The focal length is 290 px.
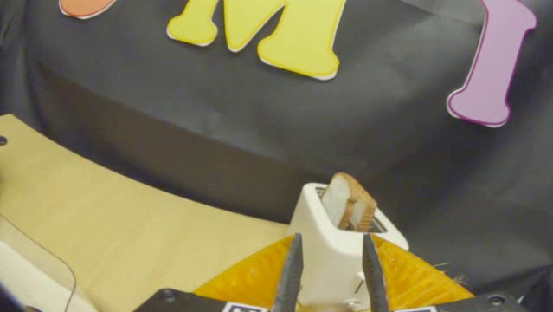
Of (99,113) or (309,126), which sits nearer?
(309,126)

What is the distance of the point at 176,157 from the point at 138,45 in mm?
286

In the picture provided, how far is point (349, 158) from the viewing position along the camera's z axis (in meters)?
0.513

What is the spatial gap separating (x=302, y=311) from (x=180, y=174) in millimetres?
393

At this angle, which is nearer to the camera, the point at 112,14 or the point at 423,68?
the point at 423,68

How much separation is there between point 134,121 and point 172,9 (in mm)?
277

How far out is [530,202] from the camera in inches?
17.35

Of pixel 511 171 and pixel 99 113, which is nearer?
pixel 511 171

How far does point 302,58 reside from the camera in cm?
47.3

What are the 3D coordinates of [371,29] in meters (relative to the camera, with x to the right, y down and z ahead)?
(0.161, -0.255, 0.438)

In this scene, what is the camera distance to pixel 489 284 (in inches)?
19.08

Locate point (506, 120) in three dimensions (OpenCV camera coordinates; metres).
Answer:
(0.443, -0.071, 0.420)

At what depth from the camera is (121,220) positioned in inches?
18.19

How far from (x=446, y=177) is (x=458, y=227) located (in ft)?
0.480

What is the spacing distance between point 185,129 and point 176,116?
3.5 centimetres

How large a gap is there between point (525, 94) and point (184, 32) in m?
0.708

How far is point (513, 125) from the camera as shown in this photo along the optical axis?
0.423 metres

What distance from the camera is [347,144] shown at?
50.4 cm

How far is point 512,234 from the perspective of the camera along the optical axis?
466 mm

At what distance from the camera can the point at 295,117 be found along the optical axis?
50.5 cm

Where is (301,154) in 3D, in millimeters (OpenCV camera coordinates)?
(46, -3, 524)
